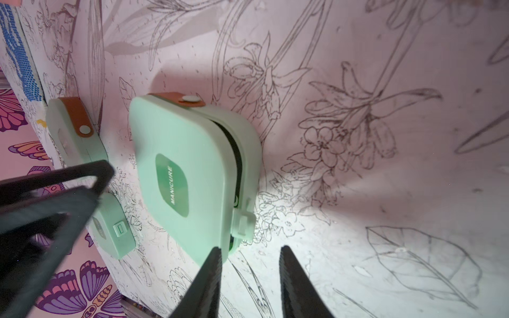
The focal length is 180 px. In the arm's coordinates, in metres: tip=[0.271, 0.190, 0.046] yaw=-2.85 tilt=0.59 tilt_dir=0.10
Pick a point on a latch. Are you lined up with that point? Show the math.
Latch: at (242, 220)
Where the gripper would land: (281, 217)
Gap right in the image ≈ -0.014 m
Gap up in the image ≈ 0.009 m
Image right, in the arm's axes = (cos(yaw), sin(yaw)) = (cos(-2.85), sin(-2.85)) = (-0.958, -0.287)
Image up, in the arm's axes = (-sin(yaw), cos(yaw)) = (0.287, -0.958)
Move = gap right * image right + gap up * image up = -0.014 * (-0.958, -0.287) + 0.009 * (0.287, -0.958) = (0.016, -0.005) m
Goal = tip + move = (0.271, 0.190) + (0.016, -0.005) = (0.287, 0.185) m
Distance to move = sqrt(0.016^2 + (-0.005)^2) = 0.017 m
Lined up (within 0.02 m)? 0.017 < 0.02, so yes
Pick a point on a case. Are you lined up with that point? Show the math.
Case: at (187, 154)
Where the gripper would land: (281, 217)
Gap right in the image ≈ -0.049 m
Gap up in the image ≈ 0.044 m
Image right, in the arm's axes = (cos(yaw), sin(yaw)) = (cos(-2.85), sin(-2.85)) = (-0.958, -0.287)
Image up, in the arm's axes = (-sin(yaw), cos(yaw)) = (0.287, -0.958)
Move = gap right * image right + gap up * image up = -0.049 * (-0.958, -0.287) + 0.044 * (0.287, -0.958) = (0.060, -0.028) m
Goal = tip + move = (0.271, 0.190) + (0.060, -0.028) = (0.331, 0.162) m
Distance to move = sqrt(0.060^2 + (-0.028)^2) = 0.066 m
Lined up (within 0.02 m)? 0.066 >= 0.02, so no
